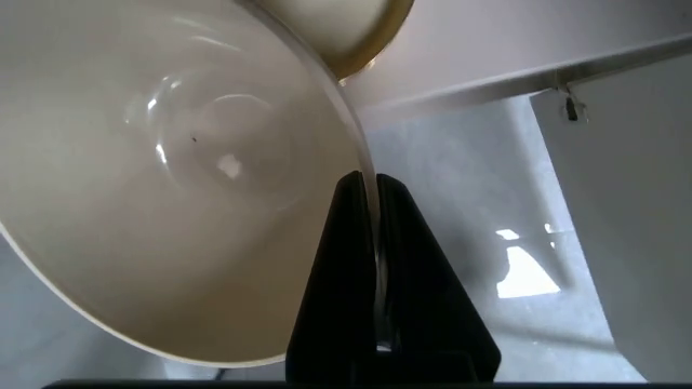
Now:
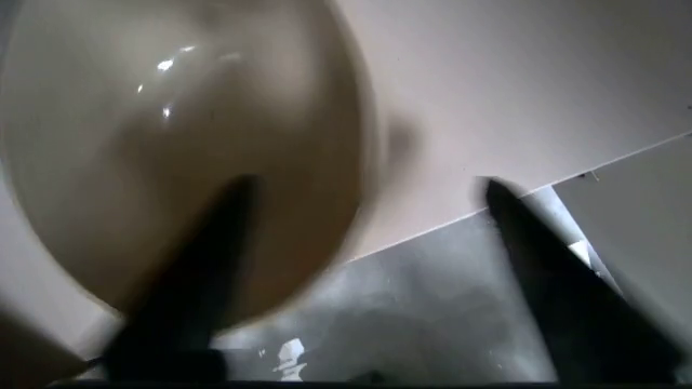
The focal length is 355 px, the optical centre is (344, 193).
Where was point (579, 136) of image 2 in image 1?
[580, 34]
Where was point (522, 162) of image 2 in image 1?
[529, 50]
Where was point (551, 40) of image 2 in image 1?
out of view
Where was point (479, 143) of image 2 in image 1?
[498, 26]
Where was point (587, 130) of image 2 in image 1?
[588, 29]
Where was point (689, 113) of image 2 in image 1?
[671, 28]
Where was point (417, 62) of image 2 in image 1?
out of view
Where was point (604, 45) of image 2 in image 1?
out of view
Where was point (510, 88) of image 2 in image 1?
out of view
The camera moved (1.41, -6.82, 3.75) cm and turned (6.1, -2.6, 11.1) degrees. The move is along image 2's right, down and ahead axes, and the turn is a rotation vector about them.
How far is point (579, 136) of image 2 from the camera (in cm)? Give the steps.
In image 1: (580, 34)
Lens distortion: small
Corrected for the turn = (580, 34) rotated by (-6.1, 2.6, -11.1) degrees = (561, 31)
Disparity in y = 31 - 136 = -105 px
Pixels from centre = 31 - 193 = -162 px
Depth = (focal length × move down - pixels from centre × move ahead) / disparity = (355 × (-6.82) - (-162) × 3.75) / (-105) = (-2421.1 - (-607.5)) / (-105) = -1813.6 / (-105) = 17.3 cm
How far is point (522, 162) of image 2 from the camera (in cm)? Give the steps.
In image 1: (529, 50)
Lens distortion: small
Corrected for the turn = (529, 50) rotated by (-6.1, 2.6, -11.1) degrees = (515, 56)
Disparity in y = 56 - 162 = -106 px
Pixels from centre = 56 - 193 = -137 px
Depth = (focal length × move down - pixels from centre × move ahead) / disparity = (355 × (-6.82) - (-137) × 3.75) / (-106) = (-2421.1 - (-513.75)) / (-106) = -1907.35 / (-106) = 18.0 cm
